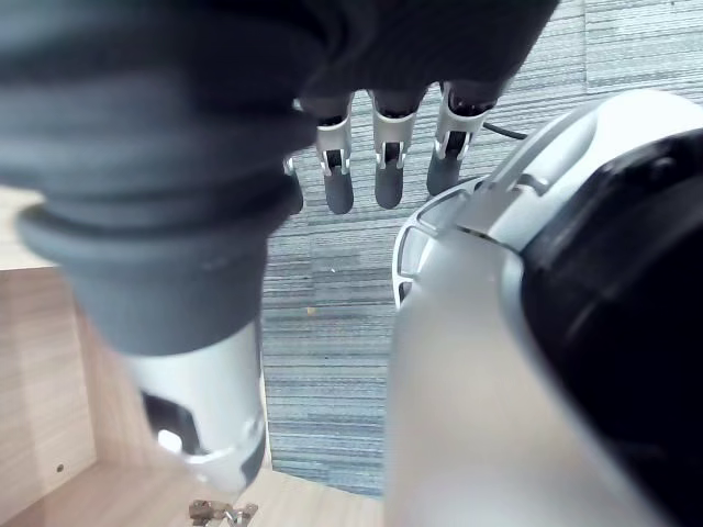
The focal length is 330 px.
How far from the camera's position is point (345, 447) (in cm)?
64.6

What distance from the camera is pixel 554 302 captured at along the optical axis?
0.260 feet

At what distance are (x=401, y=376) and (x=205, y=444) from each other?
46mm

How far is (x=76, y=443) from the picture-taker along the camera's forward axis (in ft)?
2.076

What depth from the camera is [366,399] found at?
2.056 ft

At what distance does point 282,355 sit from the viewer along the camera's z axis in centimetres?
65.2

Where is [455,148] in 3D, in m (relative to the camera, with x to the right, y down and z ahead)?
(0.060, -0.067, 0.177)

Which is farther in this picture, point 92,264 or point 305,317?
point 305,317

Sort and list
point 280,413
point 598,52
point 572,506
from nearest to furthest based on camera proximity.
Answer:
point 572,506, point 598,52, point 280,413

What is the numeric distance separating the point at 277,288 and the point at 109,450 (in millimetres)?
467

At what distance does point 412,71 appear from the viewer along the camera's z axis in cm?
7.1

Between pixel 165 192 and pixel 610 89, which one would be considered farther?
pixel 610 89

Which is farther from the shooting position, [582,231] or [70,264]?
[582,231]

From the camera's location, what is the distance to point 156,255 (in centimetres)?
5.0

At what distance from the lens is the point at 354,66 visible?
0.217 ft

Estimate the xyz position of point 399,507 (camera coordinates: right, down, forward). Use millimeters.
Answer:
(17, 68, 96)

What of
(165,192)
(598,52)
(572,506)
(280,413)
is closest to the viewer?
(165,192)

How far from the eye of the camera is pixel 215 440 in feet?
0.230

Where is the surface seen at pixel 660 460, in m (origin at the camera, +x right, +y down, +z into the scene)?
(0.062, 0.036, 0.063)

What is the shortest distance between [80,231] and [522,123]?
615mm

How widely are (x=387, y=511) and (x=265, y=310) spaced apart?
0.570 metres

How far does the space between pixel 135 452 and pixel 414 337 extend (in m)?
0.771

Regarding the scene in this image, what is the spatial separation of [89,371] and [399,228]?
0.653 meters
